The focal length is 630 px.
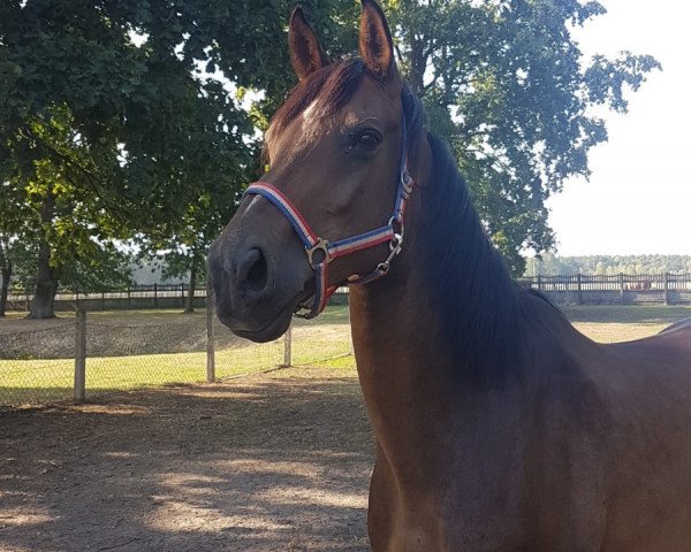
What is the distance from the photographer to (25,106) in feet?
18.5

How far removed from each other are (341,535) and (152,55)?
16.9 feet

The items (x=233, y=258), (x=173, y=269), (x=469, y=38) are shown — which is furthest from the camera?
(x=173, y=269)

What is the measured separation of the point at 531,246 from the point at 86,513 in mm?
21279

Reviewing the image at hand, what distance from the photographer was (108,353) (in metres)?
17.0

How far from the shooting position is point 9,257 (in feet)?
105

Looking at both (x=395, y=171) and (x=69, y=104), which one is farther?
(x=69, y=104)

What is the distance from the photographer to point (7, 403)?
9.40m

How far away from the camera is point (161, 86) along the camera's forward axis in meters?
6.74

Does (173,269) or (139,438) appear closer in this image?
(139,438)

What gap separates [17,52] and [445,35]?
1686cm

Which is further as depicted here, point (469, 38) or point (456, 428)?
point (469, 38)

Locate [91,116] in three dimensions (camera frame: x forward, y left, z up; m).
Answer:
(7.34, 2.94, 1.85)

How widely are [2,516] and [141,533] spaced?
1.26 m

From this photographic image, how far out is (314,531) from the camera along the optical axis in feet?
15.1

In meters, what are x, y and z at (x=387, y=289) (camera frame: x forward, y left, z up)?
(1.80, -0.12, -0.04)

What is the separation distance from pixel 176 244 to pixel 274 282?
1153 centimetres

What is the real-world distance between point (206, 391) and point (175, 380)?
150 cm

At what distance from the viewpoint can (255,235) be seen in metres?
1.48

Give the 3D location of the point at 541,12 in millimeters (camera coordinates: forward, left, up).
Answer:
(20906, -6475, 8715)

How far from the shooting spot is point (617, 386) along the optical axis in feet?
6.55

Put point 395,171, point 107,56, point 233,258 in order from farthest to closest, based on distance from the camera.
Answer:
point 107,56
point 395,171
point 233,258

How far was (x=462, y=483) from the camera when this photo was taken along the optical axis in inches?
67.4
